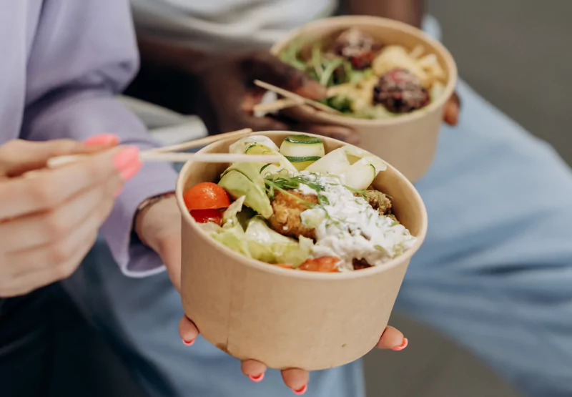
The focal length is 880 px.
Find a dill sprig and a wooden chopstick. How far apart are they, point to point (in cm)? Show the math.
Dill sprig: pixel (292, 185), depth: about 57.5 cm
Wooden chopstick: pixel (174, 159), depth: about 51.4 cm
Gap in the image plane: about 7.1 cm
Depth gap = 57.5 - 51.4 = 6.1 cm
Distance = sqrt(gap in the image plane^2 + depth gap^2) = sqrt(7.1^2 + 6.1^2) = 9.4 cm
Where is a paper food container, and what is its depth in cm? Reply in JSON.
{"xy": [290, 295], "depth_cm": 53.1}
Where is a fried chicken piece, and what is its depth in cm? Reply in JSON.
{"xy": [291, 214], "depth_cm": 55.9}
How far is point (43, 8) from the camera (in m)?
0.784
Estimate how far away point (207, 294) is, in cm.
57.3
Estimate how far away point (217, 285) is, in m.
0.557
